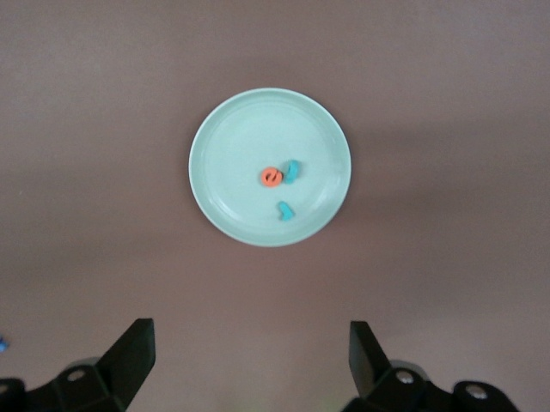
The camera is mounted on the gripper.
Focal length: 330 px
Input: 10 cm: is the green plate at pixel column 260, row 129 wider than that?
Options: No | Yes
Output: Yes
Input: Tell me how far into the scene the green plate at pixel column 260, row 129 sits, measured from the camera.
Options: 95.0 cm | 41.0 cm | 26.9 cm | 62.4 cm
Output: 41.0 cm
